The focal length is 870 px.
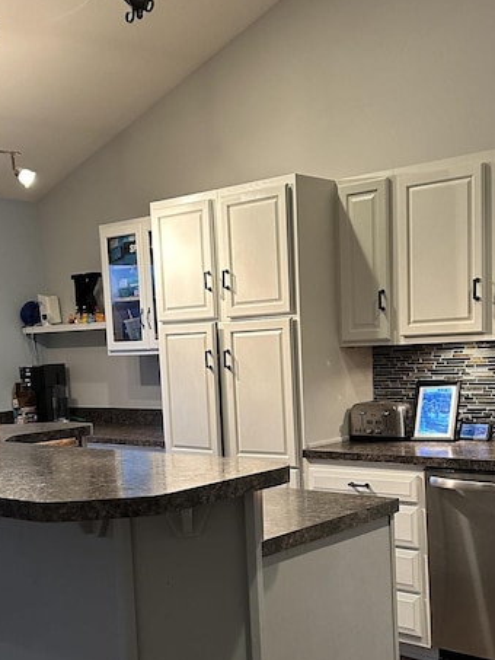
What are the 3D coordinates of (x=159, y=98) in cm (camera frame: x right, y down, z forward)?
(-50, -129, 511)

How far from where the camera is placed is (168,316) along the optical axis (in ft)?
14.3

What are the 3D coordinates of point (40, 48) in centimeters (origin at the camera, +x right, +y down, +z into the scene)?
(-98, -131, 427)

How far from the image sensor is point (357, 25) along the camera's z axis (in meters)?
4.27

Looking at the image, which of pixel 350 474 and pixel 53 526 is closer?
pixel 53 526

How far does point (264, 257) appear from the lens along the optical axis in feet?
13.0

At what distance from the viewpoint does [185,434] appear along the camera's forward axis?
169 inches

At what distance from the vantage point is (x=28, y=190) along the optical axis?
18.4 ft

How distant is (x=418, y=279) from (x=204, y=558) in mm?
2166

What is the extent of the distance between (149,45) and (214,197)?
0.96 meters

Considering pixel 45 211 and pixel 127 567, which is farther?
pixel 45 211

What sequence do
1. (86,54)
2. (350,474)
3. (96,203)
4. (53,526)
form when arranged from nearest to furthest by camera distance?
(53,526) → (350,474) → (86,54) → (96,203)

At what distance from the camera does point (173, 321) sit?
435 cm

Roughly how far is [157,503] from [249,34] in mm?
3605

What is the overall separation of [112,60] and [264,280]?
59.2 inches

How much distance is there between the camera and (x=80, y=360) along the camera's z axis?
566cm

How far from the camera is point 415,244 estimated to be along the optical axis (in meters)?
3.76

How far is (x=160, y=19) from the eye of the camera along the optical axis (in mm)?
4393

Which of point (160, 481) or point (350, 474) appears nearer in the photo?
point (160, 481)

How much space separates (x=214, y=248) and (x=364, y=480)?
4.34ft

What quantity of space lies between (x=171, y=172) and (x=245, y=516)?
11.5 feet

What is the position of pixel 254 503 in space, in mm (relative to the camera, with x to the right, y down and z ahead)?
(14, 377, 1867)

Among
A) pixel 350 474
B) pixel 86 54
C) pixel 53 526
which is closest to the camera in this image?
pixel 53 526
